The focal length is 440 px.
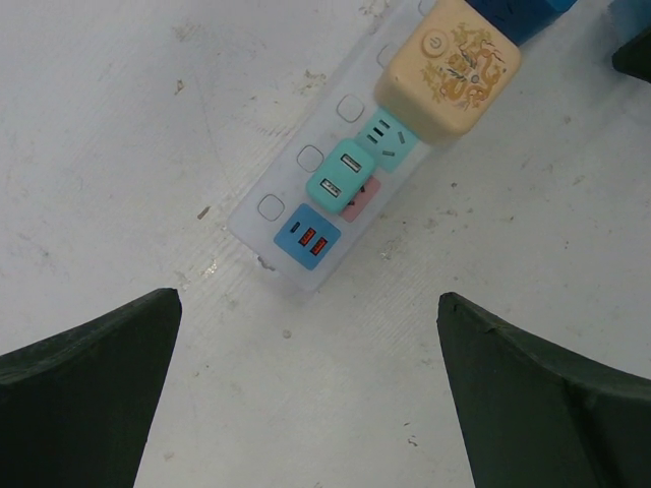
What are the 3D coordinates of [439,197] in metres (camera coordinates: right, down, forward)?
(0.084, -0.034, 0.325)

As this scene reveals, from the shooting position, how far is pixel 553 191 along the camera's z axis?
1.066ft

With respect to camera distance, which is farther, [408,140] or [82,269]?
[82,269]

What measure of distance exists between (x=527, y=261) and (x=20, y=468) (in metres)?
0.328

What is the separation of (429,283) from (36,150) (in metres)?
0.309

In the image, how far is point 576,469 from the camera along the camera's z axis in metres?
0.067

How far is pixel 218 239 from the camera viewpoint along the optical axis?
32.8 cm

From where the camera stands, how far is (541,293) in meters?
0.331

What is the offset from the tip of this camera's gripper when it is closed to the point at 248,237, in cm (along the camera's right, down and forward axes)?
(-4.6, -2.3, 14.8)

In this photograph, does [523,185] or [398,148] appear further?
[523,185]

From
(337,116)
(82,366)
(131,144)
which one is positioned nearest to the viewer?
(82,366)

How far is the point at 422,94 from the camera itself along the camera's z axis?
0.232m

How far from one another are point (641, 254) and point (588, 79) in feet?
0.445

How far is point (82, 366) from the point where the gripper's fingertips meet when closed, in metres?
0.074

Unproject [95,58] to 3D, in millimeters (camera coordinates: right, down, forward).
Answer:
(-167, -135, 317)

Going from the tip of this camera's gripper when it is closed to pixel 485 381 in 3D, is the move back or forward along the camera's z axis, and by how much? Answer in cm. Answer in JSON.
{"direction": "back", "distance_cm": 4.5}

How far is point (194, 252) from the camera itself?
0.329 metres

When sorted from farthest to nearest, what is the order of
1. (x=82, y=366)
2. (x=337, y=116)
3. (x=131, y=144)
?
(x=131, y=144) → (x=337, y=116) → (x=82, y=366)

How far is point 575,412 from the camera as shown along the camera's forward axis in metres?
0.067

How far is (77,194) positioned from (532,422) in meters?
0.338

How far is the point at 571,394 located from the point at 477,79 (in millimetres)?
200

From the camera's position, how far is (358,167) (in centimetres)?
25.2

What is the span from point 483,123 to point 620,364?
21.3cm

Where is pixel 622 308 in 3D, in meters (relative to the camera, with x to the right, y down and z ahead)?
(0.225, 0.049, 0.332)

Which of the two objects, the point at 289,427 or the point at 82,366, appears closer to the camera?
the point at 82,366

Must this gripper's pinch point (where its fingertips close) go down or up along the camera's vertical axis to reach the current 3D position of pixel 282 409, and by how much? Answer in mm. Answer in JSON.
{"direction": "down", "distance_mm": 110}

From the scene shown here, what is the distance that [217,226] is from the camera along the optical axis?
0.328m
